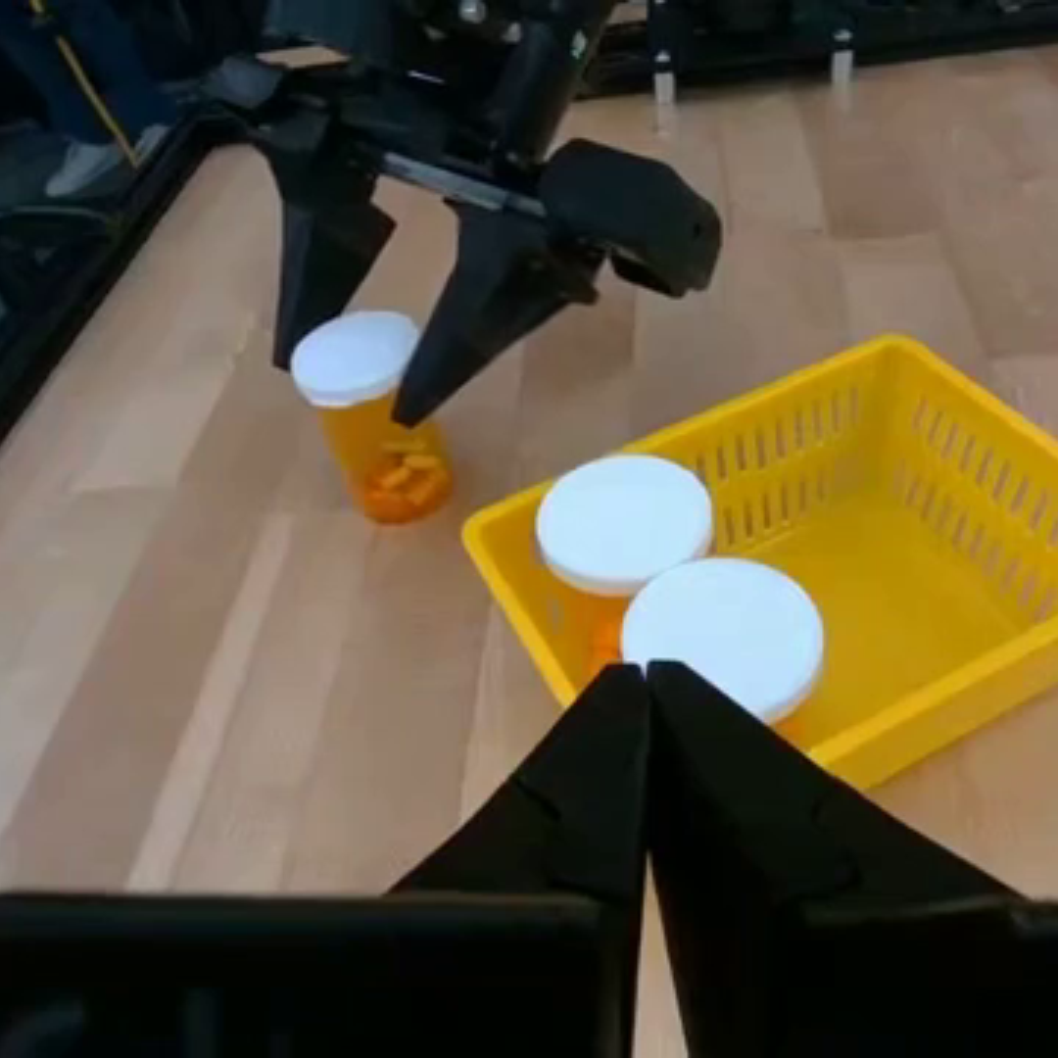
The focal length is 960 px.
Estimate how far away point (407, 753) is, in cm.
27.7
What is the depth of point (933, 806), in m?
0.244
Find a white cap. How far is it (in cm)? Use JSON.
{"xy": [724, 618], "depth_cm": 20.9}
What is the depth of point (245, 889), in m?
0.254
